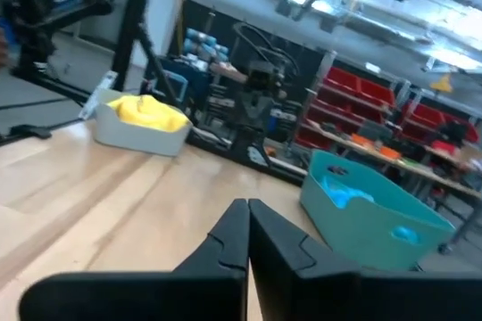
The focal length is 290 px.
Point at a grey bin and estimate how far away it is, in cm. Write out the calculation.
Location: (124, 135)
Edges: (94, 111), (180, 147)
Span in pixels = sqrt((180 - 94)**2 + (147 - 111)**2) = 93 px
Actual span ~ 18.6 cm
Distance from the camera = focal length * actual span / span in pixels = 290 * 18.6 / 93 = 58.0 cm
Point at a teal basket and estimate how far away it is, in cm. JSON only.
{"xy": [386, 231], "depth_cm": 43.9}
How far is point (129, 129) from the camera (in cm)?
57.2
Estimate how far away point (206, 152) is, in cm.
74.3
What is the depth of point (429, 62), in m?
3.932
